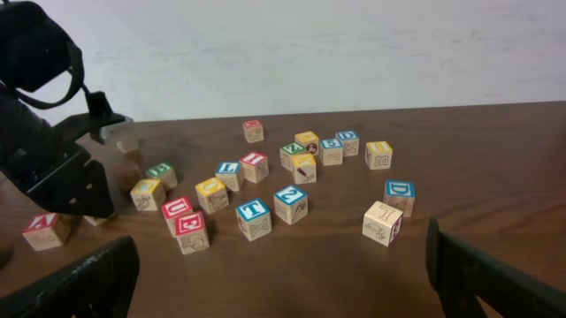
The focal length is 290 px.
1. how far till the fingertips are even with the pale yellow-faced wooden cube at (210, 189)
238 millimetres
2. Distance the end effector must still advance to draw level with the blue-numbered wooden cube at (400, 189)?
216 millimetres
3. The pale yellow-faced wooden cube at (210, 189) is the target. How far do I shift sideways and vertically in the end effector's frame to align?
Left 88 millimetres / down 114 millimetres
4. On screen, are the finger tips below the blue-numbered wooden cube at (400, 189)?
Yes
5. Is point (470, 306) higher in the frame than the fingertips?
No
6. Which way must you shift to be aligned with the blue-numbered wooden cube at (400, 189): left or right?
Right
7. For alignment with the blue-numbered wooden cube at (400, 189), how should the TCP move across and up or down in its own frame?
Right 138 millimetres / down 100 millimetres
